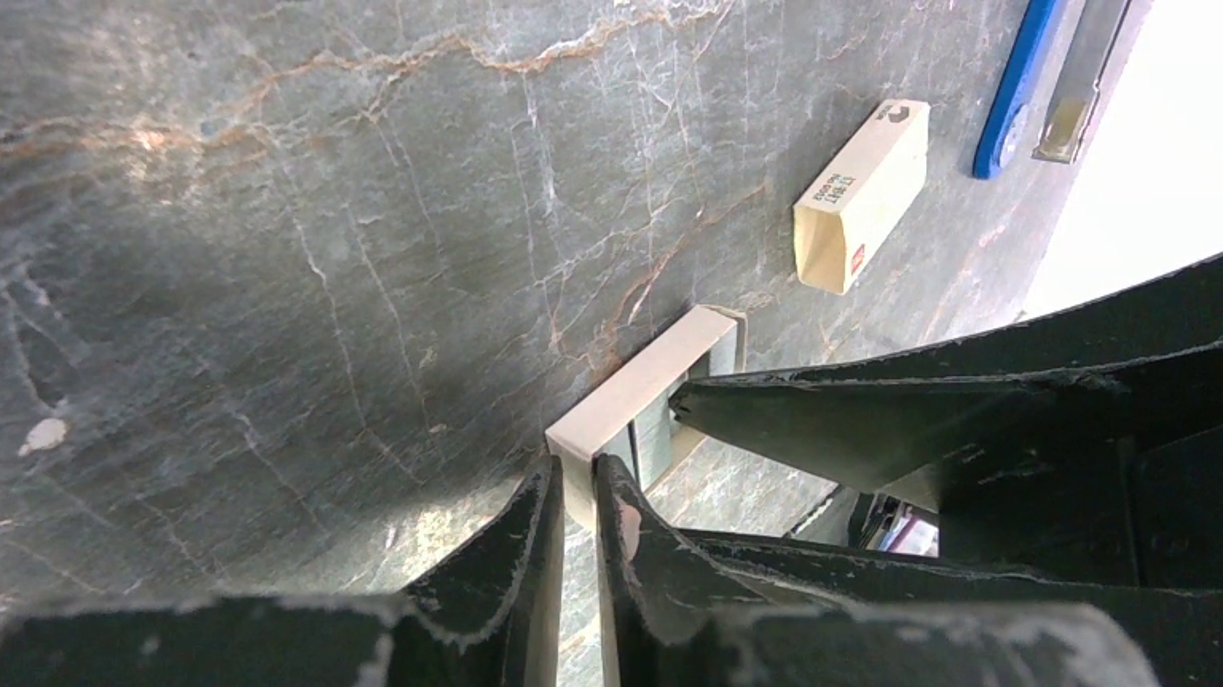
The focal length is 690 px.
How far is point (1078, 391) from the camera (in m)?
0.12
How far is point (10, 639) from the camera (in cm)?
3.4
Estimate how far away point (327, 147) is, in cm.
8.9
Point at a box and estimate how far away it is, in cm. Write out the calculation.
Location: (850, 208)
Edges: (799, 274), (928, 112)
Size in the image = √((928 − 799)² + (274 − 112)²) = 207 px
True size ≈ 6.2 cm
Distance from the camera = focal length × true size ÷ size in the image = 690 × 6.2 ÷ 207 = 20.7 cm
